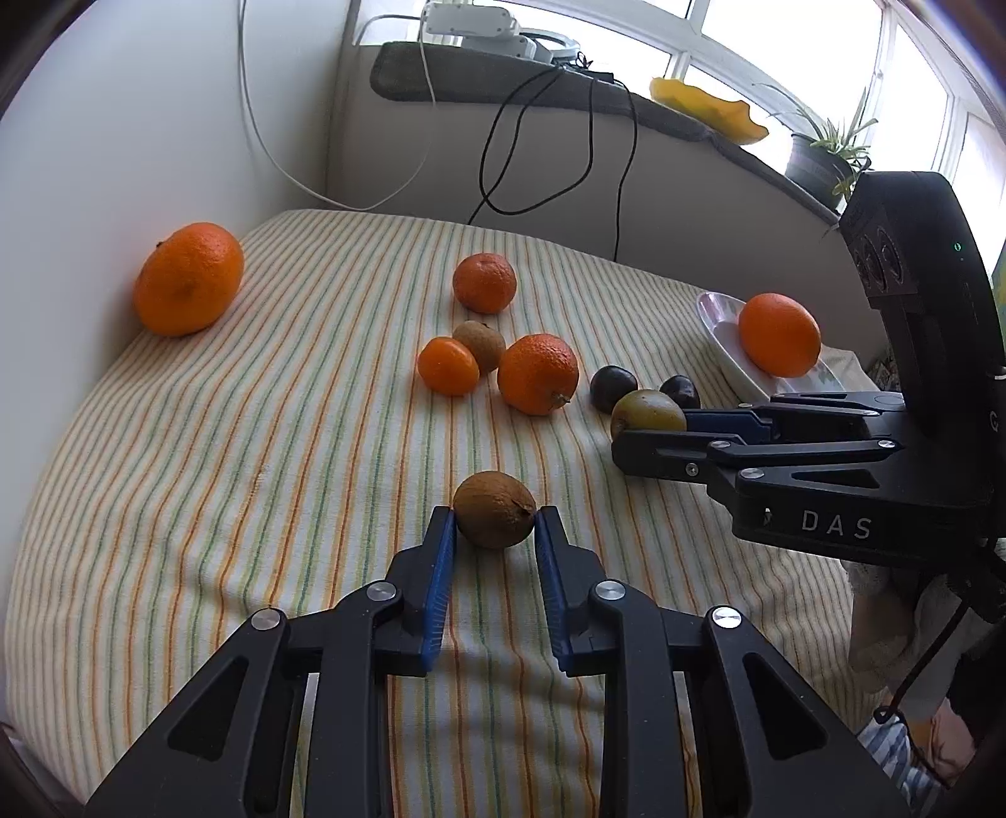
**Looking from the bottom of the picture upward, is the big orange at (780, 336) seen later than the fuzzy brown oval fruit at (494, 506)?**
yes

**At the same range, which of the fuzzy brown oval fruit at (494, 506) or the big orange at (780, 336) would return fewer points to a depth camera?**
the fuzzy brown oval fruit

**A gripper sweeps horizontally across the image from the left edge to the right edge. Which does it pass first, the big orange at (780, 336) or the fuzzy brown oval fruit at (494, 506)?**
the fuzzy brown oval fruit

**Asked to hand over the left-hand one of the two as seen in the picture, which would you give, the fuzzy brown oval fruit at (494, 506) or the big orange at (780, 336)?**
the fuzzy brown oval fruit

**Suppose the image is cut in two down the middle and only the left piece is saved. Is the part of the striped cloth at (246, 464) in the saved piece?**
yes

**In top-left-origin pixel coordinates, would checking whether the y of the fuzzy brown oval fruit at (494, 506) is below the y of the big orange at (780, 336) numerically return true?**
no

